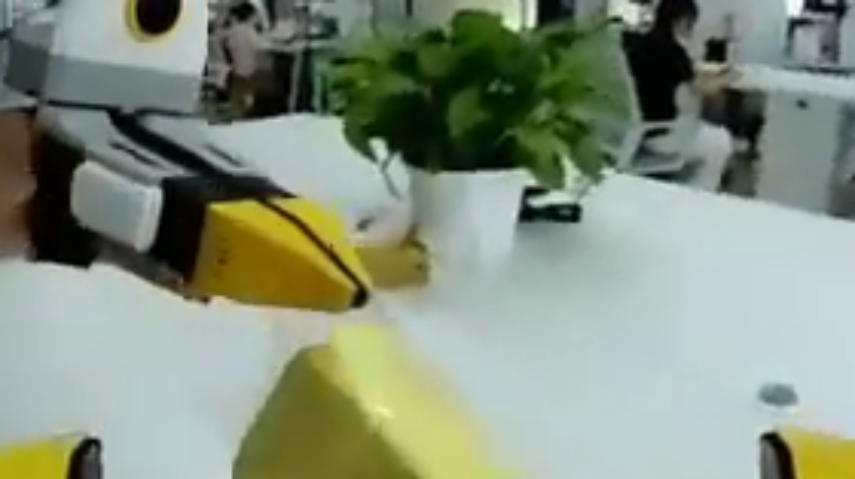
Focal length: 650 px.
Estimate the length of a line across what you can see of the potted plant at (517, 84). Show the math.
Actual size ≈ 29.0 cm
Edge pixels: (406, 167), (590, 31)
Size in the image = √((590 − 406)² + (167 − 31)²) = 229 px
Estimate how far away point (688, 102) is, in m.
3.015
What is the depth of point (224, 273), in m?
0.183
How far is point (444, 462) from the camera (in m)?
0.171
